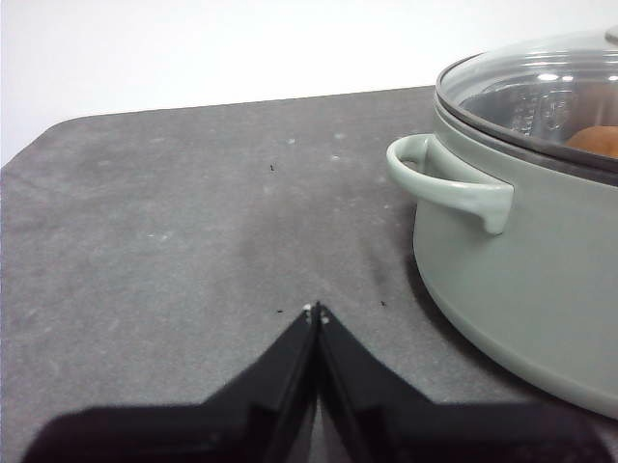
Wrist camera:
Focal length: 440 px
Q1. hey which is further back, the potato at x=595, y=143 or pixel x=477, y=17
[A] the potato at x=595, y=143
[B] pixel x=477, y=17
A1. [B]

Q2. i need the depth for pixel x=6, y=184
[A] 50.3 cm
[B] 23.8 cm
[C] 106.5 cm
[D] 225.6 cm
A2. [A]

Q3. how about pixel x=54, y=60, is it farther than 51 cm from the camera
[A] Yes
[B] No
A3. [A]

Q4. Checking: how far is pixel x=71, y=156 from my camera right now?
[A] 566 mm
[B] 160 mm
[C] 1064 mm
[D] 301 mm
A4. [A]

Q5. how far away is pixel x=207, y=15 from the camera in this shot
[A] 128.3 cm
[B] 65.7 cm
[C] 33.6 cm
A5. [B]

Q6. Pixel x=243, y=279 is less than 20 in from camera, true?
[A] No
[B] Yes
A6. [B]

